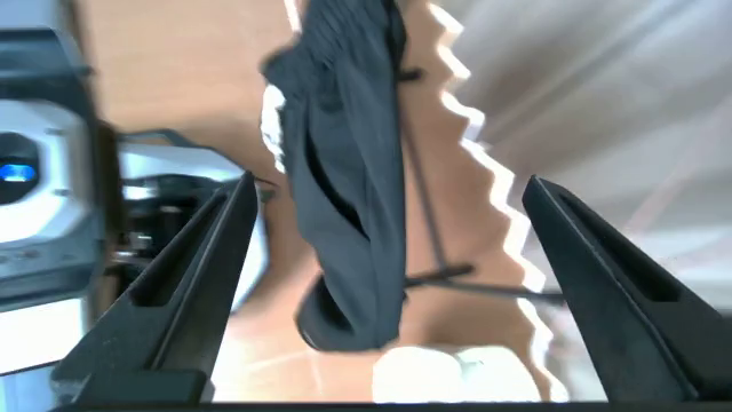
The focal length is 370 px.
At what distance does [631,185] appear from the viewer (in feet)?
2.714

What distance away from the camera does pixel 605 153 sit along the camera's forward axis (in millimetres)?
874

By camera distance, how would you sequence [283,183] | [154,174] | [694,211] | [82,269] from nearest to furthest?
[82,269], [694,211], [154,174], [283,183]

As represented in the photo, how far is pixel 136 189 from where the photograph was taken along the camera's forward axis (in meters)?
0.989

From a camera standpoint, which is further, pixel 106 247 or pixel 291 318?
pixel 291 318

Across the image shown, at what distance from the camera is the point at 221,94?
4.168ft

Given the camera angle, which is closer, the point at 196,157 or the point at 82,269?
the point at 82,269

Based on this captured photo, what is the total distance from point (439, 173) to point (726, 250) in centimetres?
84.8

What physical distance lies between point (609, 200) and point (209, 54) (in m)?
1.314

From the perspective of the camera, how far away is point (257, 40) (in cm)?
132.3

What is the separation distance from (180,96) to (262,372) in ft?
3.137

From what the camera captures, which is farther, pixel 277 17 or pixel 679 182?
pixel 277 17

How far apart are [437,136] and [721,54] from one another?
0.861 m

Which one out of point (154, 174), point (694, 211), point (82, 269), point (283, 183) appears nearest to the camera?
point (82, 269)

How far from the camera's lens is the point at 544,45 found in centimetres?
97.0

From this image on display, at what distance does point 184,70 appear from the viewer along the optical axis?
1.260 meters

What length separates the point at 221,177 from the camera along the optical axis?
3.351 feet

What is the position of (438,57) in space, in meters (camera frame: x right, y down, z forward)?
(0.295, -0.589, 1.437)

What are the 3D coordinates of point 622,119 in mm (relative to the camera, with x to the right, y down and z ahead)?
(574, -196, 805)

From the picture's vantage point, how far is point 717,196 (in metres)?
0.658

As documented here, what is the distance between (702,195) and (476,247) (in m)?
0.753

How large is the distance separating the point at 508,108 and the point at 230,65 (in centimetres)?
96.4

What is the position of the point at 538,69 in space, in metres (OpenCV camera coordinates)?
(0.490, -0.390, 1.025)
